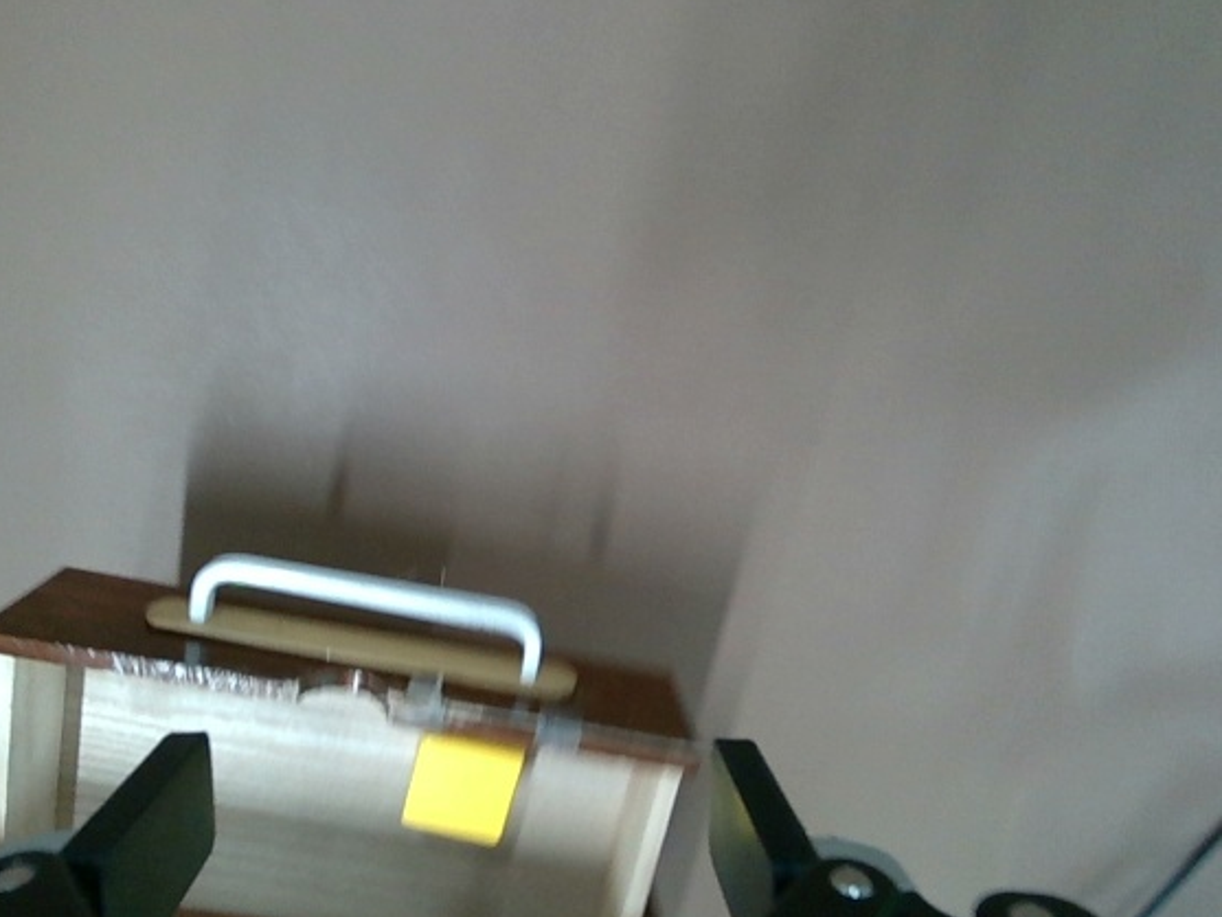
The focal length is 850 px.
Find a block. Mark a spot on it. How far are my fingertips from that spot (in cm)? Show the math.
Where the fingertips would meet: pixel (469, 760), depth ~ 16.4 cm
Block: pixel (464, 788), depth ~ 41.1 cm
Forward = object depth - fingertip depth = 41.1 - 16.4 = 24.7 cm
Right of the fingertips ~ -1.9 cm
Down from the fingertips ~ 10.4 cm
Distance = sqrt(forward**2 + right**2 + down**2) = sqrt(24.7**2 + (-1.9)**2 + 10.4**2) = 26.9 cm
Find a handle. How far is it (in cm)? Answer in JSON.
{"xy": [369, 591], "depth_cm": 39.9}
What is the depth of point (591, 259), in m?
0.501
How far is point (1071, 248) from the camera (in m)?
0.498
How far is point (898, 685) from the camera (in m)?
0.581
